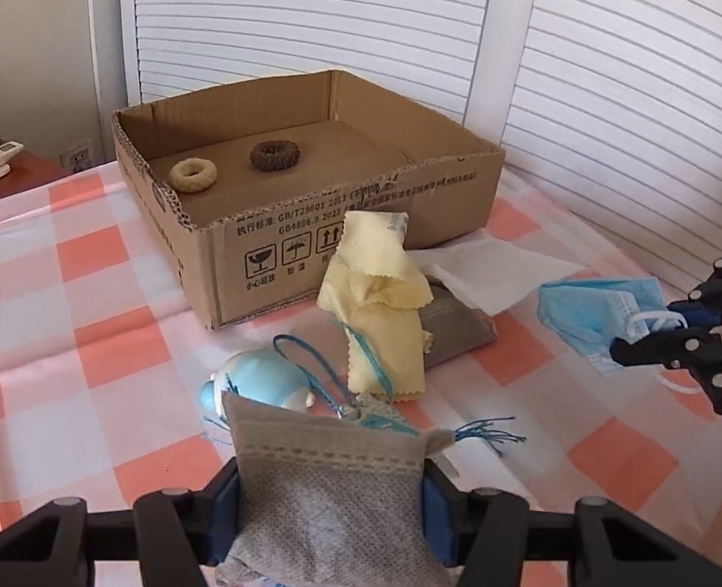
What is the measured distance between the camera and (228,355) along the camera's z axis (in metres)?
0.291

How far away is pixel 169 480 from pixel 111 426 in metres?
0.049

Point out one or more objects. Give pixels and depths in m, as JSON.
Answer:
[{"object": "open cardboard box", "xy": [418, 198], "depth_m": 0.342}, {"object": "checked tablecloth", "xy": [72, 330], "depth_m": 0.288}, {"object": "grey sachet", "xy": [329, 503], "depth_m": 0.124}, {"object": "yellow cloth", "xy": [377, 310], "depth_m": 0.294}]

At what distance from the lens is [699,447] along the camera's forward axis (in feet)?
0.865

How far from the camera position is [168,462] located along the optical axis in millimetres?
231

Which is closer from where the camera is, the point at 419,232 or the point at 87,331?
the point at 87,331

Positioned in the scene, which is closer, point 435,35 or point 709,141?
point 709,141

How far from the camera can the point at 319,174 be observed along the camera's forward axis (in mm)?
439

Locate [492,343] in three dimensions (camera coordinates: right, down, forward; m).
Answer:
(0.088, 0.032, 0.324)

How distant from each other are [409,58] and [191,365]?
52.4cm

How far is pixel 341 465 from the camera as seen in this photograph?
0.418 ft

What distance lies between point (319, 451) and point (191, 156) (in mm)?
406

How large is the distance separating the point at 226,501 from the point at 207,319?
0.199m

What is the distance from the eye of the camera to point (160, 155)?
1.489ft

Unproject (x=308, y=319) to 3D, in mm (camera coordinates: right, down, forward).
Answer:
(-34, 17, 321)

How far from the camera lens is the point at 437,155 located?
1.443 ft

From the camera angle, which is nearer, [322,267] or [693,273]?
[322,267]

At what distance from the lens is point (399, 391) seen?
0.891 feet
